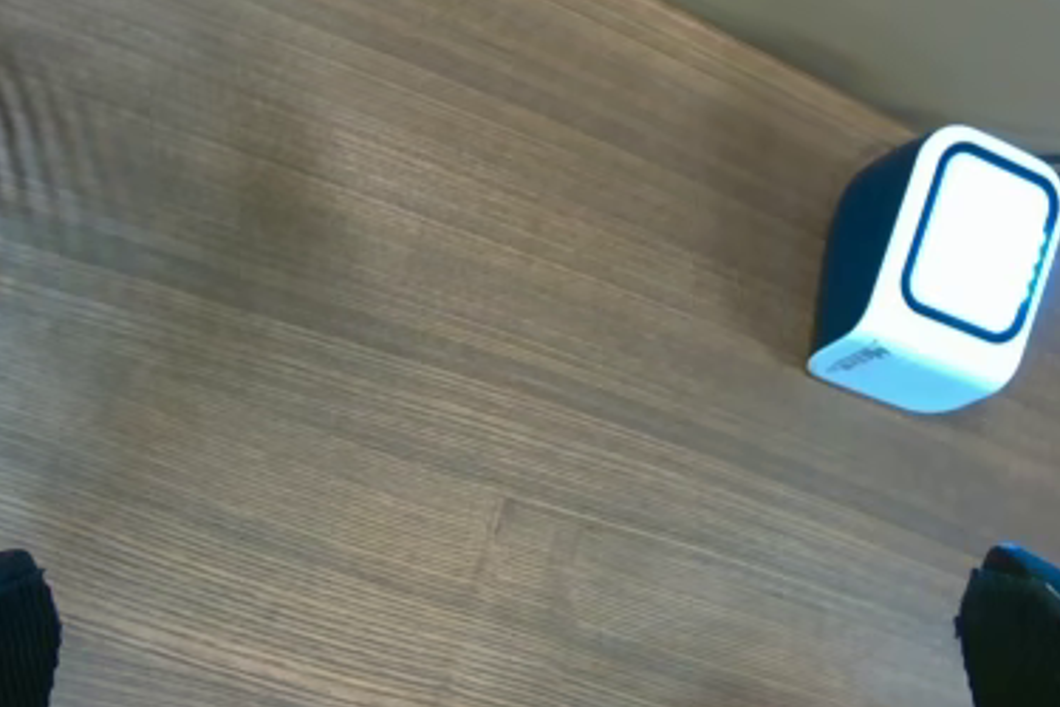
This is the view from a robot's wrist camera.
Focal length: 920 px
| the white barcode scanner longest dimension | 14.2 centimeters |
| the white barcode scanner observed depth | 42.5 centimeters |
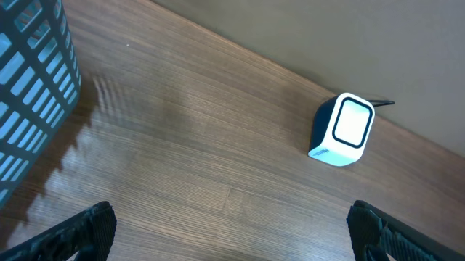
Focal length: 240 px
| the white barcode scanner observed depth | 42.6 centimeters |
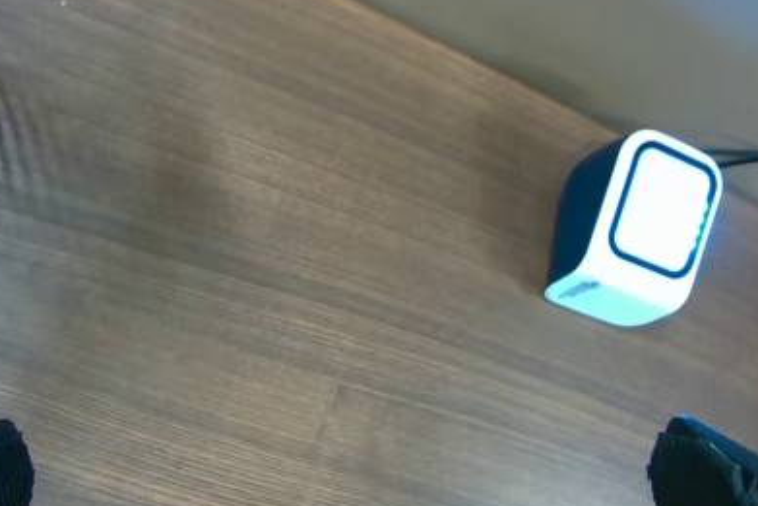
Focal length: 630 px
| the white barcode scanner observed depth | 42.6 centimeters |
